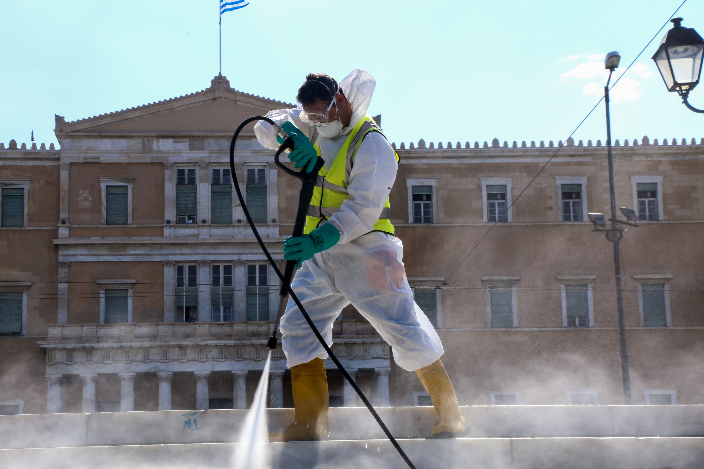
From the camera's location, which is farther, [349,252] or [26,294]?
[26,294]

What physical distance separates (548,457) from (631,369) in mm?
20823

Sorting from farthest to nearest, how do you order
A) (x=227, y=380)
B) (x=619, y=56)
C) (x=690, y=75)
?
(x=227, y=380) > (x=619, y=56) > (x=690, y=75)

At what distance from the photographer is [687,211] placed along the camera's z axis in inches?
907

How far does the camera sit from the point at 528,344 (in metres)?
22.3

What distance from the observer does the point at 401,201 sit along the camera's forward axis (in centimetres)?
2281

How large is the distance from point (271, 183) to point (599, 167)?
10.7 m

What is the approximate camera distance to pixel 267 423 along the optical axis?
4223 millimetres

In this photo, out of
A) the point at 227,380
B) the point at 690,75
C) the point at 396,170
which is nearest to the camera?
the point at 396,170

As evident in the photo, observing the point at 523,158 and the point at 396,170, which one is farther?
the point at 523,158

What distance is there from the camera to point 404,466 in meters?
3.16

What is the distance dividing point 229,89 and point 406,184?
6425 mm

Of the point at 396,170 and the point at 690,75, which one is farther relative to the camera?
the point at 690,75

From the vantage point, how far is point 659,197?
23.1 metres

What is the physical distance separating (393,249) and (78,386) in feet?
64.8

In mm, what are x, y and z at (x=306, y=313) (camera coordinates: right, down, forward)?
(-232, 402, 3600)

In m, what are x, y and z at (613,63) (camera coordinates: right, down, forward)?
(5.75, -3.75, 15.49)

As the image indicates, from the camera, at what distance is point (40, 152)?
2217 centimetres

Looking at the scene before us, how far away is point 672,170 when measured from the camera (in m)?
23.1

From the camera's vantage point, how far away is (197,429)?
13.9ft

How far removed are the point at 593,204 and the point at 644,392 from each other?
20.0 ft

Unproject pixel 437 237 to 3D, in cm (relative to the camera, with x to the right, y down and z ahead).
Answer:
(275, 10, 2273)

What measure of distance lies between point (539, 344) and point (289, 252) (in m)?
20.2
